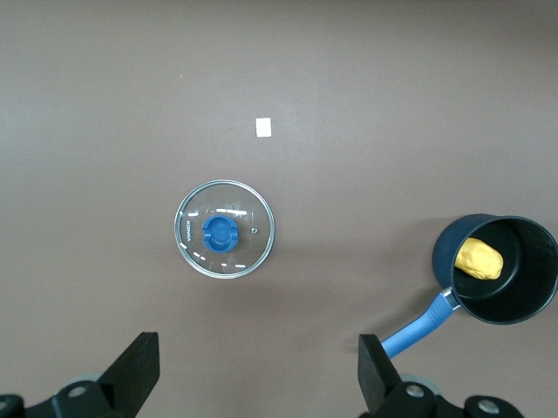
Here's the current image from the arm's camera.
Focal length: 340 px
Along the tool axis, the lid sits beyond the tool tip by 37.0 cm.
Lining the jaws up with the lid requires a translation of 7.8 cm to the left and 0.4 cm up.
